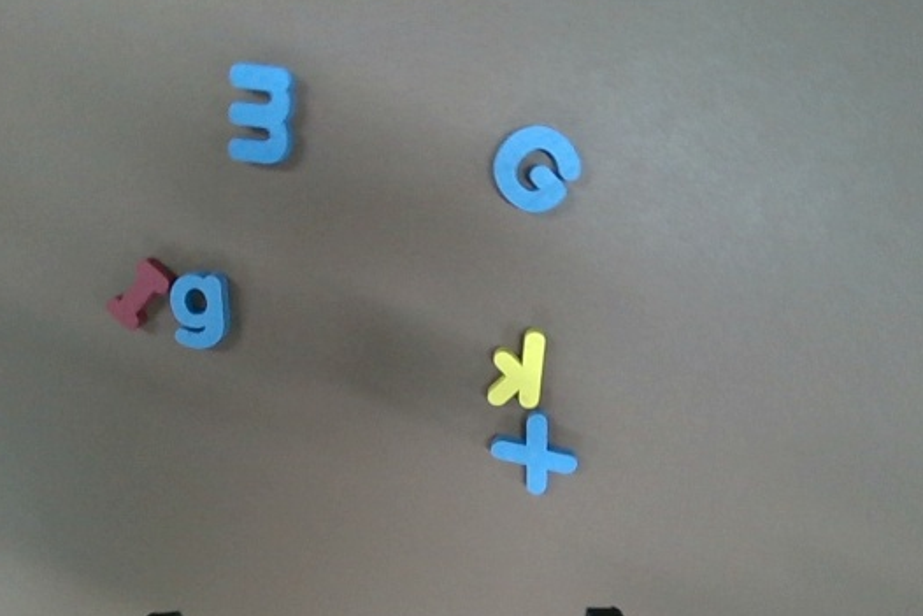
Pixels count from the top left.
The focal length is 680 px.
> Quick one: is the blue letter at (546,190) under 0.06 m wide? Write 1 for yes and 0 for no.
1
